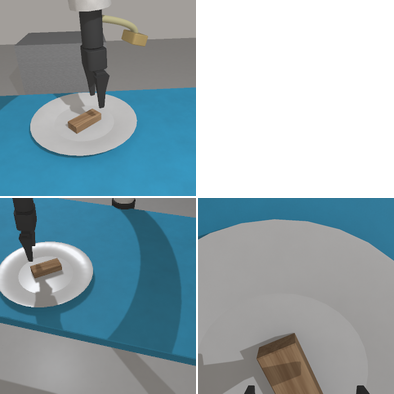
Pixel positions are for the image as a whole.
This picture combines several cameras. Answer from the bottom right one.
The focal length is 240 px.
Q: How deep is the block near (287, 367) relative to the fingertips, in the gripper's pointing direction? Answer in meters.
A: 0.040
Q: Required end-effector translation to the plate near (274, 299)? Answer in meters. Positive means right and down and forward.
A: -0.022, -0.038, 0.062
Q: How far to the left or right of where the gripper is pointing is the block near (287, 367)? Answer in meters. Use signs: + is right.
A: -0.011
